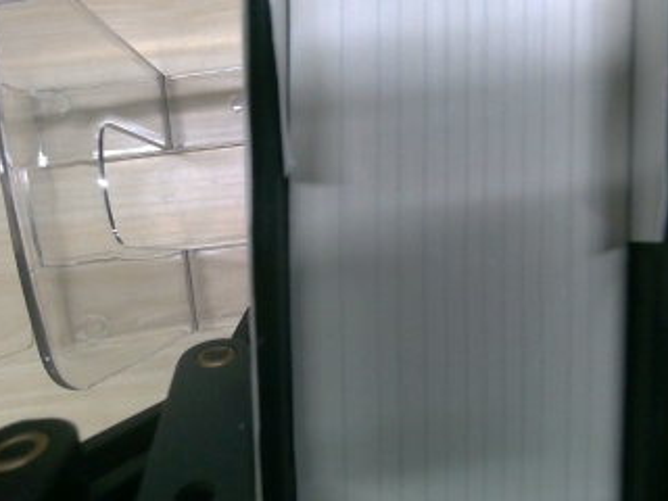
Between the thick white block near (464, 251) and the spot at pixel (53, 364), the one closer to the camera is the thick white block near (464, 251).
The estimated depth of the spot at pixel (316, 468) from the camera is 2.3 in.
The distance of the spot at pixel (349, 101) from the thick white block near (464, 251) is about 0.9 in.
